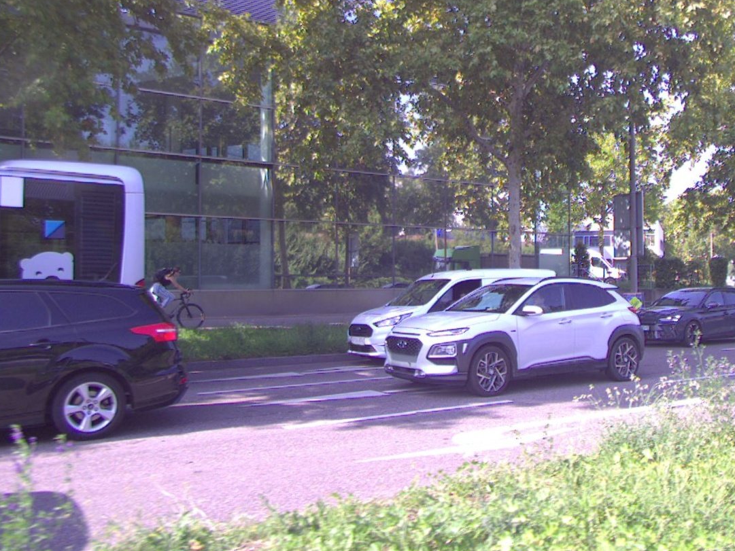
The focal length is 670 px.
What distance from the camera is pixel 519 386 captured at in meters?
9.05

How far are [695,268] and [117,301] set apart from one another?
37.2 metres

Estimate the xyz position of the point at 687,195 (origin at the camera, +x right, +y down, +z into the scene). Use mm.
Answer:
(12960, -3109, 26057)

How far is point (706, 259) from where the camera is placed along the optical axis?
3831 centimetres

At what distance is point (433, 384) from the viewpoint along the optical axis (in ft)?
30.5

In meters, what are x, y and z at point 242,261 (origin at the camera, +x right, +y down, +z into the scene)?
(-4.44, -0.49, 24.49)

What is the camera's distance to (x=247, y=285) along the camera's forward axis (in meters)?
24.4

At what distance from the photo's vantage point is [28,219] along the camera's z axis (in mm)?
10835

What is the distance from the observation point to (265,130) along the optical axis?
29188 mm

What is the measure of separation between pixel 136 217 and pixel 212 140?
71.2ft

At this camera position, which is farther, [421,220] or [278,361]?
[421,220]

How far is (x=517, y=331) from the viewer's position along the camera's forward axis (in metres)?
8.93

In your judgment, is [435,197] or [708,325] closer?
[708,325]

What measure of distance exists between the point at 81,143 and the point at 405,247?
56.8 m

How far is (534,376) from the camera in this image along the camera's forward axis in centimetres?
1005

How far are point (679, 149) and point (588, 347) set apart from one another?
60.9 ft

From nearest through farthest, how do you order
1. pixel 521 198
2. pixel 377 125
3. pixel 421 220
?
1. pixel 377 125
2. pixel 521 198
3. pixel 421 220

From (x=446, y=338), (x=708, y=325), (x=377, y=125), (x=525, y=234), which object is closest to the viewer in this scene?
(x=446, y=338)

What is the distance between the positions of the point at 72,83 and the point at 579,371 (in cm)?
978

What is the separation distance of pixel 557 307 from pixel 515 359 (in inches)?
44.8

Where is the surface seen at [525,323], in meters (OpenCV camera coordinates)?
(2.17, 0.62, 8.99)

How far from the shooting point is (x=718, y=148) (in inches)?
977

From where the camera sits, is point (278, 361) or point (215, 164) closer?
point (278, 361)
